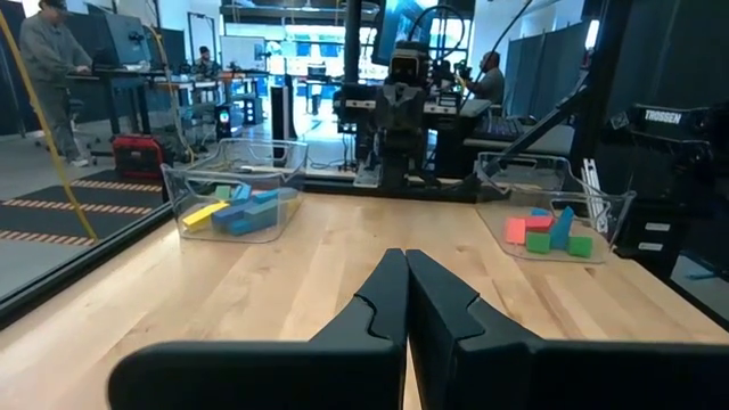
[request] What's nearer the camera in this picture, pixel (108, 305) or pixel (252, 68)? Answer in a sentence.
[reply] I'd say pixel (108, 305).
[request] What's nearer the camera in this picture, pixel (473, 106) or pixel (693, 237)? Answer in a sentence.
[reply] I'd say pixel (693, 237).
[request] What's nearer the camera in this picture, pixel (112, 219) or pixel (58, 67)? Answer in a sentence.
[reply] I'd say pixel (112, 219).
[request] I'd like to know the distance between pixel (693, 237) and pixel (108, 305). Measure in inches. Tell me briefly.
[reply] Straight line: 39.7 inches.
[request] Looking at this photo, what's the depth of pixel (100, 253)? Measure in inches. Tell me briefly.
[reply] 17.9 inches, roughly.
